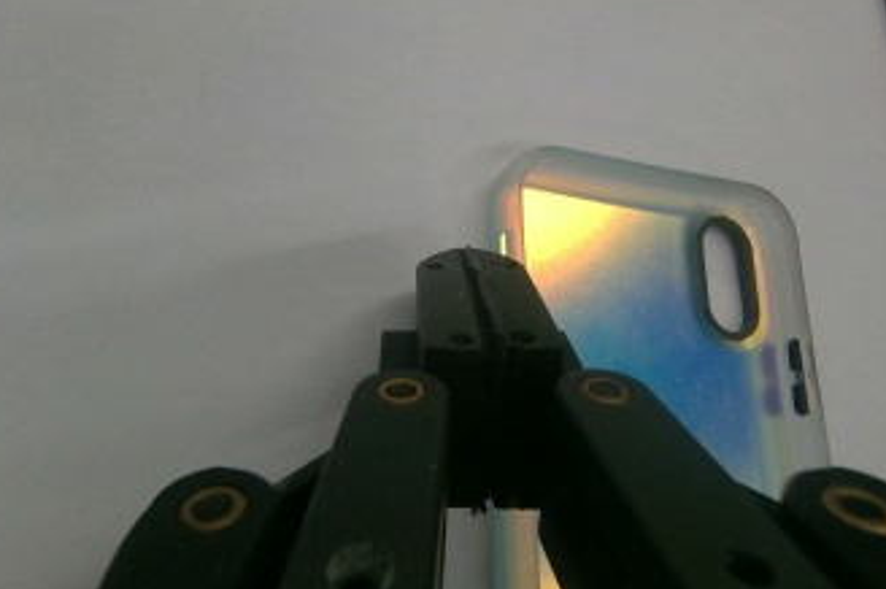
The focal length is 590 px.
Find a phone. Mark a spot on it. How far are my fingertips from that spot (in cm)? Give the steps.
Where the fingertips would meet: at (457, 302), depth ≈ 11.2 cm
Phone: at (657, 247), depth ≈ 13.8 cm
Forward = object depth - fingertip depth = 13.8 - 11.2 = 2.6 cm
Right of the fingertips ≈ 5.0 cm
Down from the fingertips ≈ -1.3 cm
Distance = √(forward² + right² + down²) = √(2.6² + 5.0² + (-1.3)²) = 5.8 cm
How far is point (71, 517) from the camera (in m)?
0.089
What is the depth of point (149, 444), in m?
0.095
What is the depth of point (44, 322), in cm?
9.5
